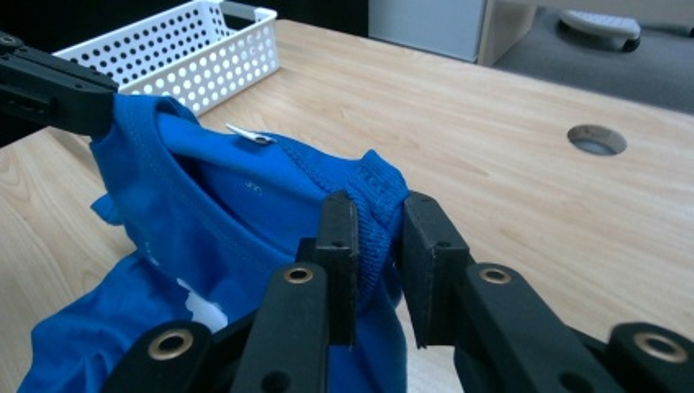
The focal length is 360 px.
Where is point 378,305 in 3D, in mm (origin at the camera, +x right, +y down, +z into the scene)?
(8, 28, 93)

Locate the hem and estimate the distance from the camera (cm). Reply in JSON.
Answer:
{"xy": [372, 192], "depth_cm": 9.7}

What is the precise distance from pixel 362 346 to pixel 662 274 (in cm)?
25.1

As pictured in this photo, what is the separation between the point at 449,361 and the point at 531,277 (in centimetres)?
8.5

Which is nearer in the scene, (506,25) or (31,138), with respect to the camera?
(31,138)

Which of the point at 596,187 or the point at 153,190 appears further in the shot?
the point at 596,187

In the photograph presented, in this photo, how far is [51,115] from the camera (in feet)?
0.491

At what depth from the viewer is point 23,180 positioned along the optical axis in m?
0.381

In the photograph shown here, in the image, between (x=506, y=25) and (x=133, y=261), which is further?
(x=506, y=25)

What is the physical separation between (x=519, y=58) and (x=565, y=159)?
1.499 m

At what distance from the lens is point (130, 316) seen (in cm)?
23.7

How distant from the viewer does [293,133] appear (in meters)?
0.393

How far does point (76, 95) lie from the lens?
147 millimetres

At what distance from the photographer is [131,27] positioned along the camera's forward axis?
47.5cm

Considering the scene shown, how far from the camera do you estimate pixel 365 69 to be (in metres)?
0.479

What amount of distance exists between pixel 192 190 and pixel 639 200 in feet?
1.074

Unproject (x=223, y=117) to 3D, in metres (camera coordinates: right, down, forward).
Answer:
(-0.149, -0.096, 0.432)

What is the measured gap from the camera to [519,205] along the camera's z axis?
0.953 ft
